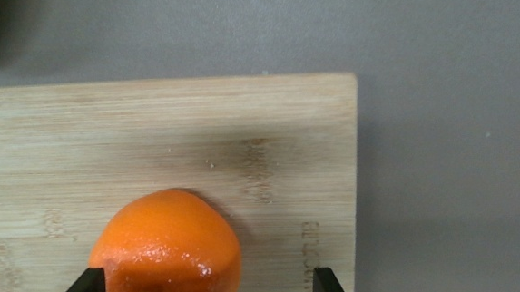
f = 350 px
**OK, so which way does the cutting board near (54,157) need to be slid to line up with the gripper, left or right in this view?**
right

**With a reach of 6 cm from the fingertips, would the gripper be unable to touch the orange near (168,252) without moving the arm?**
no

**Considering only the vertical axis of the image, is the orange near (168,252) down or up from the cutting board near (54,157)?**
down

